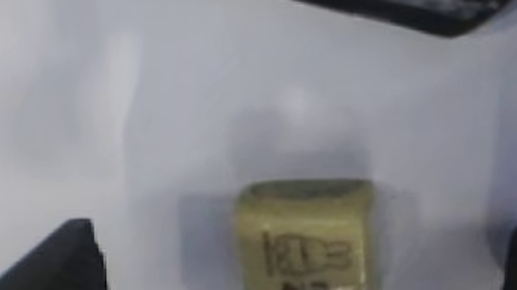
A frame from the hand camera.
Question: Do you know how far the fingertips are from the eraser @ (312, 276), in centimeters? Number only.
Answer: 0.7

